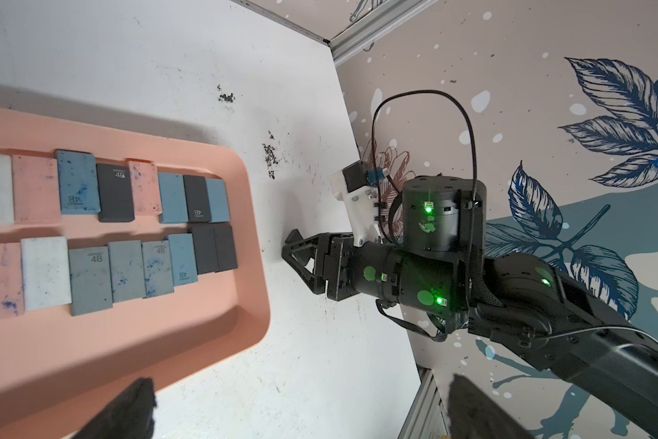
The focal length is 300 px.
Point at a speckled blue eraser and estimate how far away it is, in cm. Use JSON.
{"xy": [78, 171], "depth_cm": 23.1}
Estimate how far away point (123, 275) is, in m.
0.238
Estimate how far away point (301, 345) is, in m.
0.396
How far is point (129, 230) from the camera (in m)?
0.259
